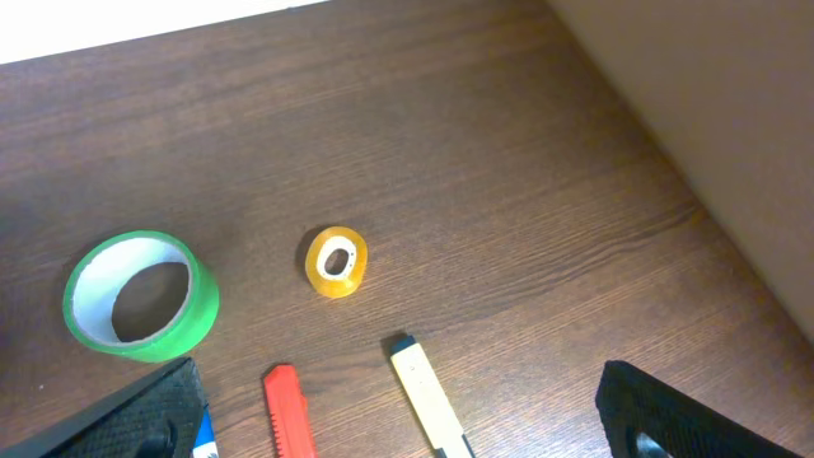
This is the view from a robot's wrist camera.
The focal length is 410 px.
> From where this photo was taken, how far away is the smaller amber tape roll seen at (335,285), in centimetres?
34.1 cm
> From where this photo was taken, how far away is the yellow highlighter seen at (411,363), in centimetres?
32.4 cm
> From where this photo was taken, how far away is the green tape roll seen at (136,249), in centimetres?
31.7 cm
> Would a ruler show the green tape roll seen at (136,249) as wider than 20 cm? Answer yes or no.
no
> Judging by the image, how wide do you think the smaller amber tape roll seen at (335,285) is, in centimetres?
5.0 cm
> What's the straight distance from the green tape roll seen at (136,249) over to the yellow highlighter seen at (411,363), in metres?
0.231 m
